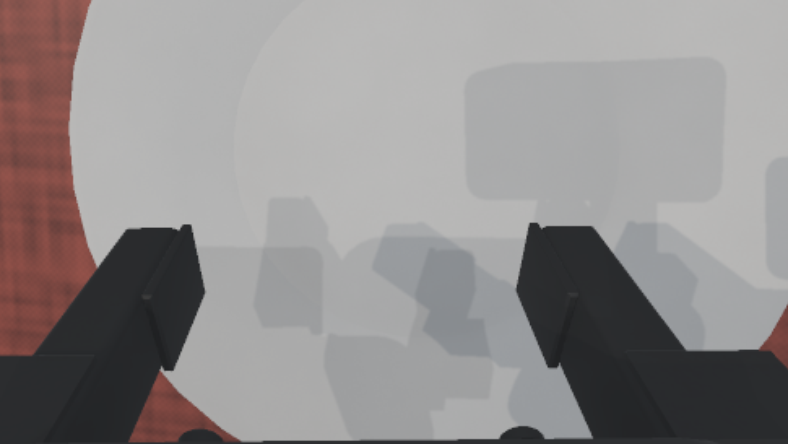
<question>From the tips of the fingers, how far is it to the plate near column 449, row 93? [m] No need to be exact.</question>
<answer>That's about 0.07 m.</answer>
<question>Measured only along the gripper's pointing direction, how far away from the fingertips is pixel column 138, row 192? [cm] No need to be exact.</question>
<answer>Pixel column 138, row 192 is 5 cm ahead.</answer>
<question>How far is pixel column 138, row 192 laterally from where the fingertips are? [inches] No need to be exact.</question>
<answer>Probably 3 in to the left.</answer>
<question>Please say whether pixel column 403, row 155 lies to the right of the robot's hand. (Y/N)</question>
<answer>Y</answer>
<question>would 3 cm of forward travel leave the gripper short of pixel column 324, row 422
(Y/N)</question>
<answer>N</answer>
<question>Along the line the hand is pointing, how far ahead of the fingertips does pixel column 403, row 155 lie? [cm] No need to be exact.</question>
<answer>Roughly 6 cm.</answer>
